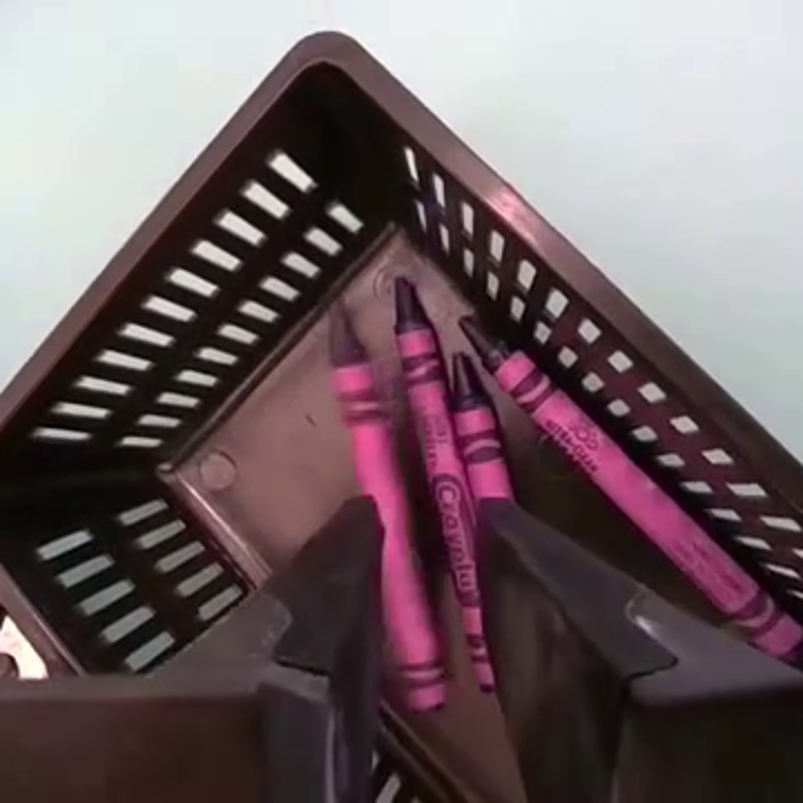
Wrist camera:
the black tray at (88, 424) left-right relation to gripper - Left
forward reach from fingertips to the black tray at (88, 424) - 1.1 inches
